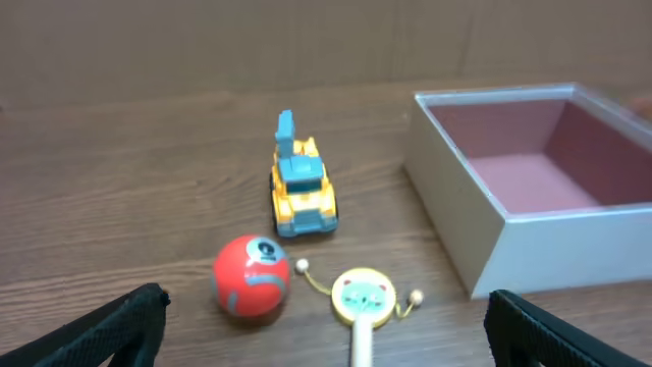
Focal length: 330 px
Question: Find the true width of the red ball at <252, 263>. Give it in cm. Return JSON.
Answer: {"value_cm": 5.4}

